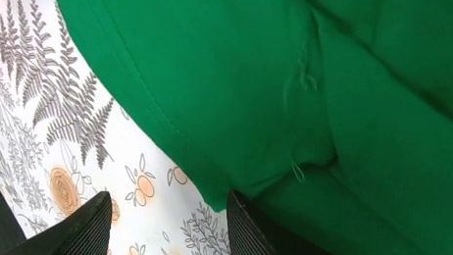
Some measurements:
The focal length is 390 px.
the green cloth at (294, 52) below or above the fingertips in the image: Above.
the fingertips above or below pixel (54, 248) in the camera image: Above.
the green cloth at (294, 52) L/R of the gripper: Right.
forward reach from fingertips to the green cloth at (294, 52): 0.6 cm.
